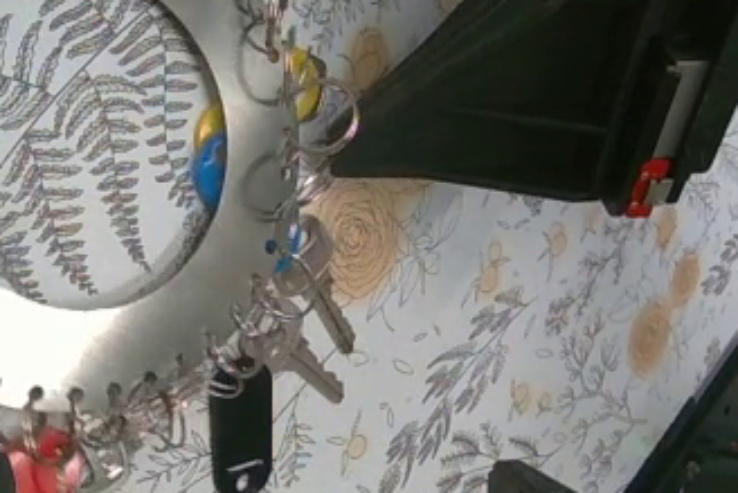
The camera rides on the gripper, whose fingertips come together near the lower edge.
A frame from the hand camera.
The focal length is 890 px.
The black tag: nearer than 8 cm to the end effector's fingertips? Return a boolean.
false
